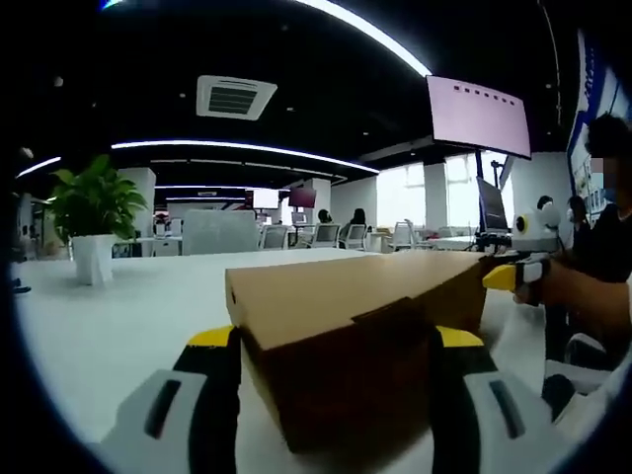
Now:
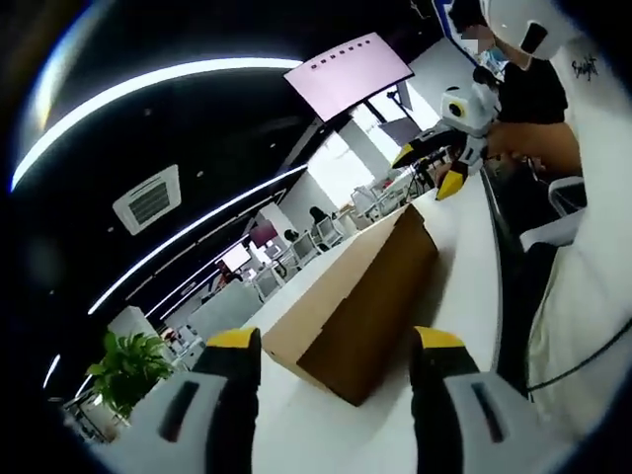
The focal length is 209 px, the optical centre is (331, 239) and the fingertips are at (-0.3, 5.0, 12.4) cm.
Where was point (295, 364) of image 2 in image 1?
[261, 349]
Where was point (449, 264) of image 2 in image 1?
[489, 345]
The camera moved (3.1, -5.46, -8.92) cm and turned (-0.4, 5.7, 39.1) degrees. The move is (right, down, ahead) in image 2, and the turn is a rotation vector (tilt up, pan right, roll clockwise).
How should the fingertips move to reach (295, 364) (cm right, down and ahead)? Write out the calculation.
Same point in image 1: (261, 349)
Lens distortion: too large to triangulate
Estimated depth ≈ 15.6 cm
Right of the camera ≈ -3.1 cm
Down from the camera ≈ 10.9 cm
From the fingertips = (right, down, depth) - fingertips = (-3.1, 10.9, 15.6) - (-0.3, 5.0, 12.4) = (-2.8, 5.9, 3.2) cm
Between the fingers? no
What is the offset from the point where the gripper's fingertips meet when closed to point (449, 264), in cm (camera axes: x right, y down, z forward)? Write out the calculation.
Same point in image 1: (489, 345)
Lens distortion: too large to triangulate
Estimated depth ≈ 28.5 cm
Right of the camera ≈ 18.3 cm
Down from the camera ≈ 3.8 cm
From the fingertips = (right, down, depth) - fingertips = (18.3, 3.8, 28.5) - (-0.3, 5.0, 12.4) = (18.6, -1.2, 16.1) cm
Between the fingers? no
